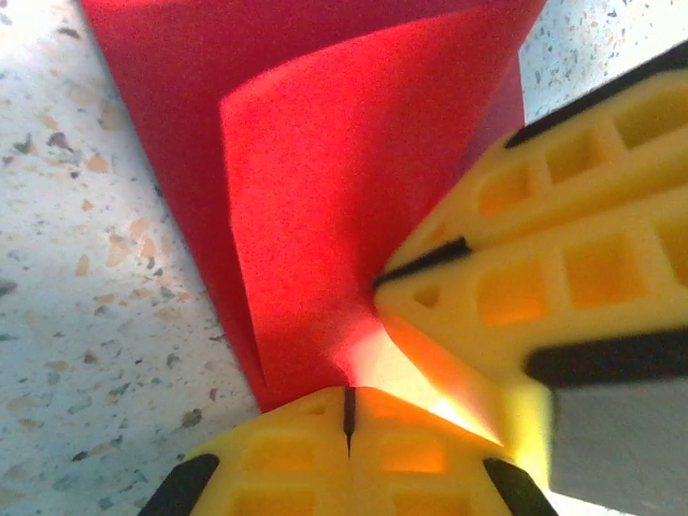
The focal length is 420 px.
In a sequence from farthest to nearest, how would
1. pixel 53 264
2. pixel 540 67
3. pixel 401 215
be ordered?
pixel 540 67
pixel 401 215
pixel 53 264

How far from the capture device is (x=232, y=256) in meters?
0.071

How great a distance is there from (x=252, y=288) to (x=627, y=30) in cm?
14.6

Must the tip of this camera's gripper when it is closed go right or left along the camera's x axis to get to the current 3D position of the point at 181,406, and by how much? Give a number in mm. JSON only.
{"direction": "left", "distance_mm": 30}

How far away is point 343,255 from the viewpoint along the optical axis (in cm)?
8.3

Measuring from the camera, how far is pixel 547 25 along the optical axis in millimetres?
110

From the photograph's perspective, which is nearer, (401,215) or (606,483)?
(606,483)

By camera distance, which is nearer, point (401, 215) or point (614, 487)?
point (614, 487)

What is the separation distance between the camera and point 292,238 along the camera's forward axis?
0.077m

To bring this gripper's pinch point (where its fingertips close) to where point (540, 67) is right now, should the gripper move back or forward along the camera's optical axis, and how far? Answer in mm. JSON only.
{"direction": "forward", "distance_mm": 19}

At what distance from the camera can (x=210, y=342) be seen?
0.242ft

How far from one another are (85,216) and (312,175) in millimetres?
36

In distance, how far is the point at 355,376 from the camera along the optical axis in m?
0.093

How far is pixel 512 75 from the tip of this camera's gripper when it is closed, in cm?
8.9

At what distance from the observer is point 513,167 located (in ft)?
0.246

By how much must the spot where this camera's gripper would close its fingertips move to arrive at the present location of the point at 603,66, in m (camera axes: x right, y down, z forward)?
(0.080, -0.094, 0.037)

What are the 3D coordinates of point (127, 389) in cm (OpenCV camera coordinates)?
(-3.5, 2.2, 6.8)

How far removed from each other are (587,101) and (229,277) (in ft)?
0.228

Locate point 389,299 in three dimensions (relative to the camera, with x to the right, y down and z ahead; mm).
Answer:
(8, 8, 75)

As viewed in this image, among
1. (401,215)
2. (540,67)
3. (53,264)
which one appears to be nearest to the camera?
(53,264)

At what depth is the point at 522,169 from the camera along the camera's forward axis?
0.074 meters

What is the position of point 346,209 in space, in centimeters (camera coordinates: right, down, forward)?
(0.1, -0.9, 8.1)

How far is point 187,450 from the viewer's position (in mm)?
75

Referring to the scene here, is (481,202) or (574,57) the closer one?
(481,202)

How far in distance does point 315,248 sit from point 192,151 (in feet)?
0.091

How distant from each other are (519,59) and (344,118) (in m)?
0.058

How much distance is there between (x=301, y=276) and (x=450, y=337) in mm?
31
